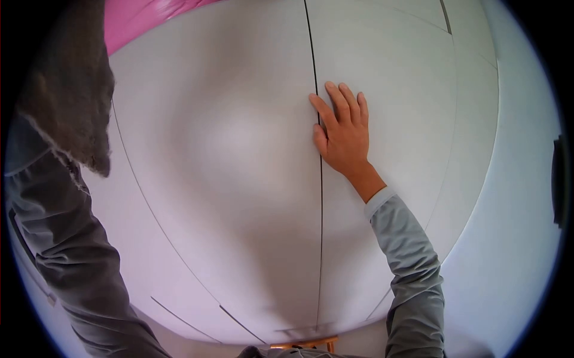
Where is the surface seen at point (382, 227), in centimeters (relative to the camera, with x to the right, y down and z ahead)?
(16.8, 8.0, 28.0)

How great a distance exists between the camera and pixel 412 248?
23.4 centimetres

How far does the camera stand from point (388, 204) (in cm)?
28.2

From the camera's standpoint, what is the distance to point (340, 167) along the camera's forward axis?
33.6 centimetres

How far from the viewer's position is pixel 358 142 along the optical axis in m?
0.31

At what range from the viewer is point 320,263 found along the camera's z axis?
1.748 ft

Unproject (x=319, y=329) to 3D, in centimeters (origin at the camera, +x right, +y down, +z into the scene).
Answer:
(23.9, 105.8, 97.6)

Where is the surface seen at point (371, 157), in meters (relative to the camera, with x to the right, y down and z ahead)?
(0.175, -0.047, 0.342)

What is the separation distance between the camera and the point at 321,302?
69.8 cm

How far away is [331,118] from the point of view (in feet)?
0.96

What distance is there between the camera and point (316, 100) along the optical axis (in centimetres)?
29.1

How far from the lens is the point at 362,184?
31.9 cm
